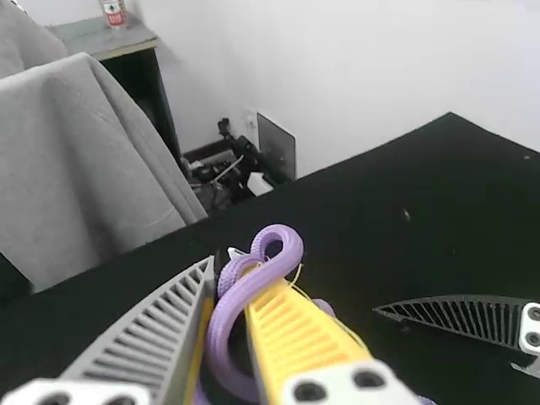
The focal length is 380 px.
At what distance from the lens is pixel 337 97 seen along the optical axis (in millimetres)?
1179

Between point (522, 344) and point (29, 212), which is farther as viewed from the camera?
point (29, 212)

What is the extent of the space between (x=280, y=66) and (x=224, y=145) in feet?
2.796

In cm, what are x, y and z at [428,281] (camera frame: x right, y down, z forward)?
(22.5, 11.1, 51.0)

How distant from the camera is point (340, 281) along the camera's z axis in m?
0.527

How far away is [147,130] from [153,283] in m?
0.328

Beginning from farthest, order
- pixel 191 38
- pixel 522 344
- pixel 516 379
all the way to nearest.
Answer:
pixel 191 38 → pixel 516 379 → pixel 522 344

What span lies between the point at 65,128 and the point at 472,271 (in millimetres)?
652

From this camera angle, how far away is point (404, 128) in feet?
3.250

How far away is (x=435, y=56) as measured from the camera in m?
0.820

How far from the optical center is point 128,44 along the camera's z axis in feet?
5.251

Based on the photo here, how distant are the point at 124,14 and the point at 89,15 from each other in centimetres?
18.6

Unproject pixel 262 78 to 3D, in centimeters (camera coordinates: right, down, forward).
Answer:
(1.5, -48.8, 156.3)

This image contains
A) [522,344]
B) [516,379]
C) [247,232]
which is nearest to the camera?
[522,344]

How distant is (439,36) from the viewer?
2.600 feet

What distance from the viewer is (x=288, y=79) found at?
4.543ft

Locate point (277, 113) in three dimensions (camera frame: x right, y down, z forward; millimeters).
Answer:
(74, -349, 1574)

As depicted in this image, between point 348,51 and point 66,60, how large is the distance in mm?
731

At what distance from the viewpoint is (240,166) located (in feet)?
6.521

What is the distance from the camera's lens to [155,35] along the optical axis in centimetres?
170.7

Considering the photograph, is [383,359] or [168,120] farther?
[168,120]

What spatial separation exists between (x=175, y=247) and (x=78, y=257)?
21.4 cm

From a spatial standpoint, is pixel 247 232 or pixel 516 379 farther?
pixel 247 232
